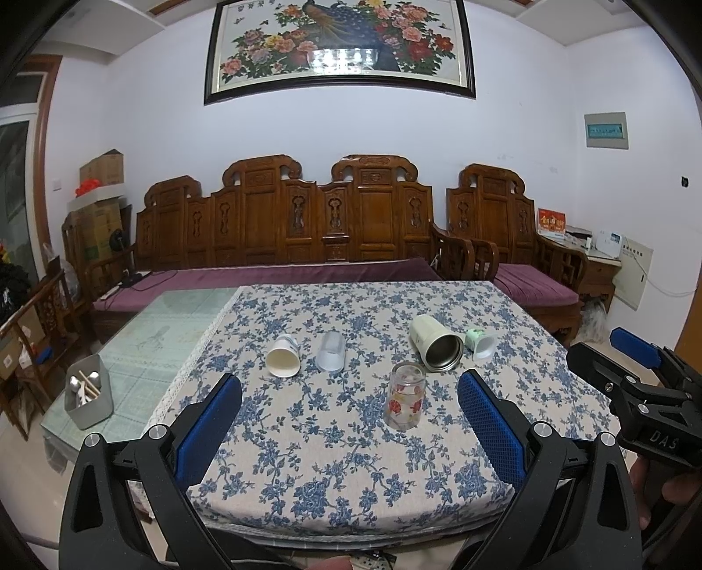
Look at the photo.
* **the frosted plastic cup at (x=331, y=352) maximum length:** 9 cm
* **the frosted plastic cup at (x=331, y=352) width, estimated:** 6 cm
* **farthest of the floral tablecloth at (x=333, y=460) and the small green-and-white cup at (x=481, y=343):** The small green-and-white cup
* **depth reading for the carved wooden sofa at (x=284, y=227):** 157 cm
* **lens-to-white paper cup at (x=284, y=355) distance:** 52 cm
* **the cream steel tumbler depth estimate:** 54 cm
